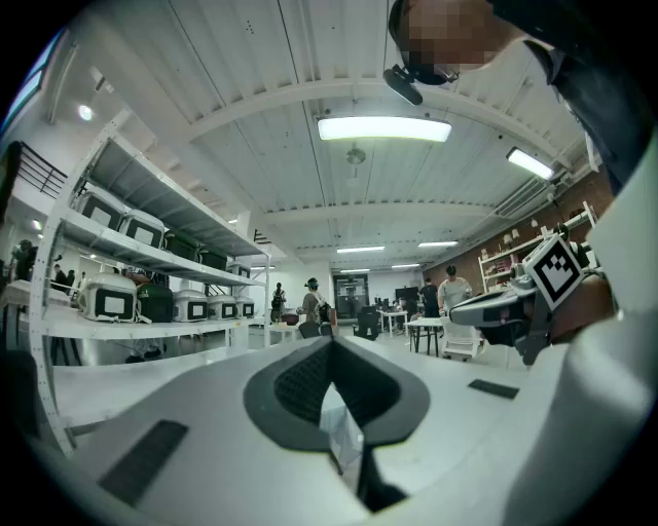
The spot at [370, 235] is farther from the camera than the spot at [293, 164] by 2.16 meters.
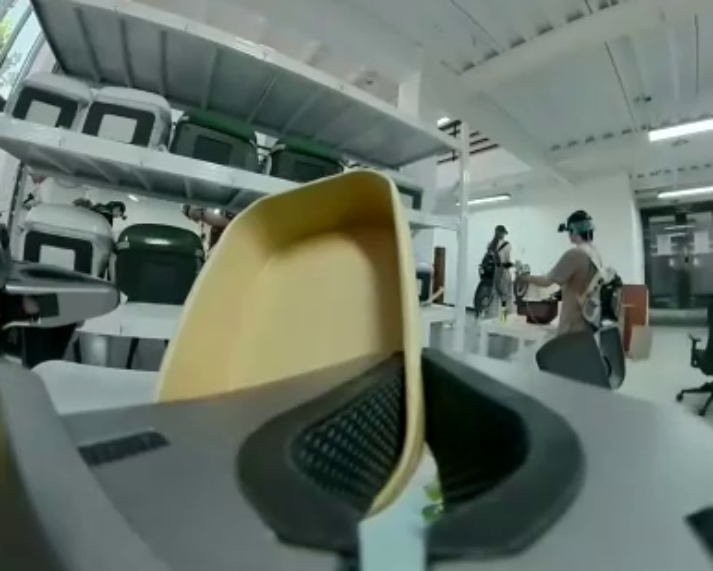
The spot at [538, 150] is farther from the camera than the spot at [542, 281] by 0.89 meters.
